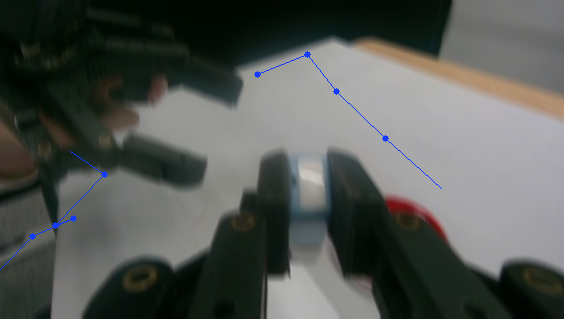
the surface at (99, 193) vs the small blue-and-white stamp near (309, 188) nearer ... The small blue-and-white stamp near (309, 188).
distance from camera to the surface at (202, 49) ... 27 inches.
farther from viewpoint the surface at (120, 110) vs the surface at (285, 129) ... The surface at (285, 129).
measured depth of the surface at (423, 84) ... 16 inches.
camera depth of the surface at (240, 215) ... 3 inches.
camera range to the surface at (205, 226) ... 10 inches.
